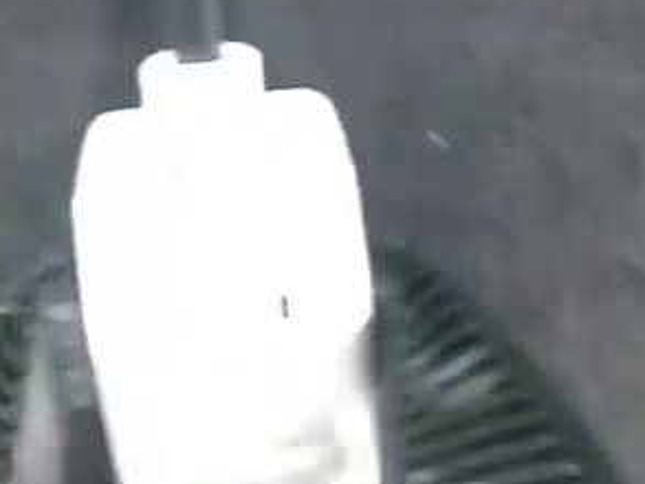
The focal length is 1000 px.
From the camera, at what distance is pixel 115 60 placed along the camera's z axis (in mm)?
107

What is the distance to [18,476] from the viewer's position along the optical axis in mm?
92

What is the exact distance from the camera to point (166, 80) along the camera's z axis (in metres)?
0.100

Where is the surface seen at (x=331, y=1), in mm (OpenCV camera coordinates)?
(1, -27, 109)

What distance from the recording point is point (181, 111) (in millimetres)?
100

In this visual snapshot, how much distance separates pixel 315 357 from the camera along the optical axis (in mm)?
107

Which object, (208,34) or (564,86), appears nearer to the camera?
(208,34)

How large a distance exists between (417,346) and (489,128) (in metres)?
0.030

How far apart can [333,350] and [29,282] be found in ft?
0.121

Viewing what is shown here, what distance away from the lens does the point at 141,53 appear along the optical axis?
0.107m

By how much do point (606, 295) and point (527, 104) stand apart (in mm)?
32

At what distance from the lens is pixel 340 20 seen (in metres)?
0.110

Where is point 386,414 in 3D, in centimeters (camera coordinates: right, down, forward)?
(0.6, 1.7, 10.0)

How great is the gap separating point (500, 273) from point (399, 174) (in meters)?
0.021

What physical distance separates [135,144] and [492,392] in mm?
44

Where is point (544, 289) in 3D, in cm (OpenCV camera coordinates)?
(2.9, 0.6, 13.5)

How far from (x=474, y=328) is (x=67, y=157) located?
49 millimetres

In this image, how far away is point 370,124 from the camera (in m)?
0.118

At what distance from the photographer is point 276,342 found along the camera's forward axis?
106 millimetres
